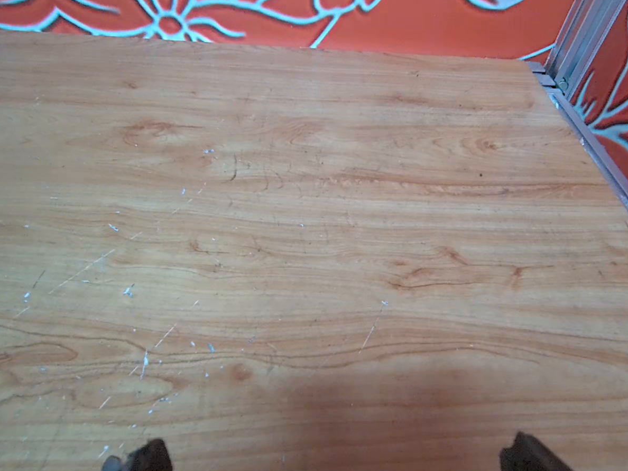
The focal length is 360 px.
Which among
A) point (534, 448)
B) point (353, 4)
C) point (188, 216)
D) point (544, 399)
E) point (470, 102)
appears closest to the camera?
point (534, 448)

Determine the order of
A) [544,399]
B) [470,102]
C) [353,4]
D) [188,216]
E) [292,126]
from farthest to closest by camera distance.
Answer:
[353,4], [470,102], [292,126], [188,216], [544,399]

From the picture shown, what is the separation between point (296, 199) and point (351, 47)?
0.855 ft

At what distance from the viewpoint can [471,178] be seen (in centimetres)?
27.1

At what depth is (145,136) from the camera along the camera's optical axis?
0.296 meters

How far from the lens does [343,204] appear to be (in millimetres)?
251

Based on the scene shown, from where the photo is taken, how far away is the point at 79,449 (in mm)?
155

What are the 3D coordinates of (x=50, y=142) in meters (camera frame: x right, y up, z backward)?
(-0.197, 0.064, -0.289)

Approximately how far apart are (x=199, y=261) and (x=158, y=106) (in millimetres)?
171

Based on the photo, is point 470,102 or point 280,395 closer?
point 280,395

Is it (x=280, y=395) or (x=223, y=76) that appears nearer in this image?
(x=280, y=395)

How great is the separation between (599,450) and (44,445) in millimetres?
246

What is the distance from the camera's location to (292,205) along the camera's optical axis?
0.819 feet

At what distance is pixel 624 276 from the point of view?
21.1 centimetres

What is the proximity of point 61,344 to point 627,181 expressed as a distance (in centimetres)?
48.1

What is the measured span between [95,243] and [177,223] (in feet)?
0.153

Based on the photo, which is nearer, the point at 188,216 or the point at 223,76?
the point at 188,216

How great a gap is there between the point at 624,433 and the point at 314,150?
25.1cm

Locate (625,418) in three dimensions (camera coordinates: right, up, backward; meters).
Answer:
(0.153, -0.084, -0.157)

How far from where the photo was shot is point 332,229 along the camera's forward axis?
9.27 inches

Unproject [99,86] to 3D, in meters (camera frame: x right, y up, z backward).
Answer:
(-0.189, 0.123, -0.341)

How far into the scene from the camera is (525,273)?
0.213 m

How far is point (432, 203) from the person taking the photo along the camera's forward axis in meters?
0.252
